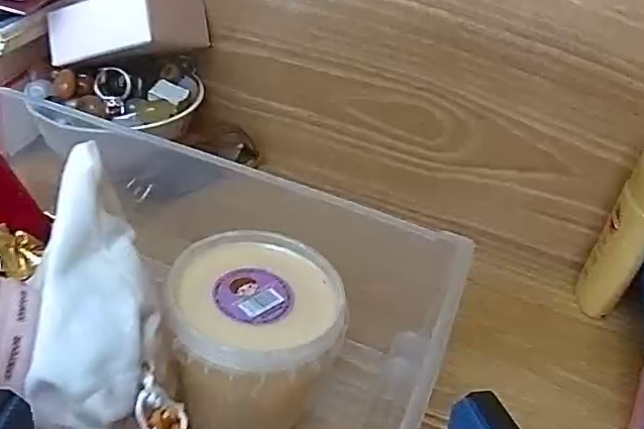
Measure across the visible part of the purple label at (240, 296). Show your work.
Physical size ≈ 2.9 cm
Opposite edges: (213, 296), (292, 296)
Apparent size = 292 - 213 = 79 px
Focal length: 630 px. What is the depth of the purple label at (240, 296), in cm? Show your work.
Distance from the camera = focal length × physical size / apparent size = 630 × 2.9 / 79 = 23.1 cm
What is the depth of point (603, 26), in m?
0.287
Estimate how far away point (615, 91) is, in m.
0.303
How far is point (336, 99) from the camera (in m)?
0.380
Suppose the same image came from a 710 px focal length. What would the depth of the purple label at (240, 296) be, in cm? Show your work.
Distance from the camera = focal length × physical size / apparent size = 710 × 2.9 / 79 = 26.1 cm
